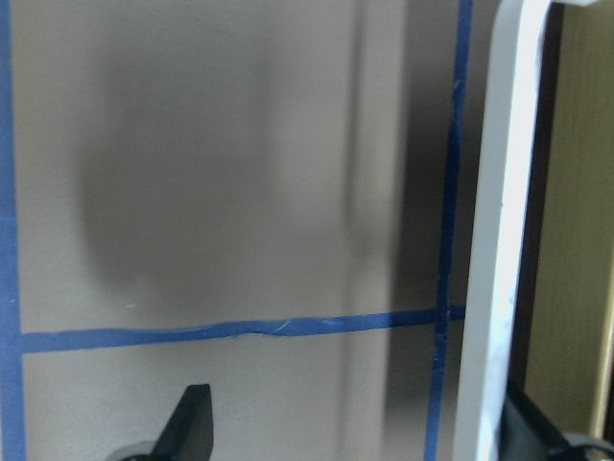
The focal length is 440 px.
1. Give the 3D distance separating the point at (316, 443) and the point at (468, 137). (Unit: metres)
0.222
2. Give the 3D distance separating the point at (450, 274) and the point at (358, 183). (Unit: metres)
0.096
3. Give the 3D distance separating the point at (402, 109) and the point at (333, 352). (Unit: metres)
0.157
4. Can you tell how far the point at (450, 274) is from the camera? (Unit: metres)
0.304
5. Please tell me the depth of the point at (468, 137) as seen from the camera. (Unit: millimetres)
295
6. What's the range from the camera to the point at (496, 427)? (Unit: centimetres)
13.6
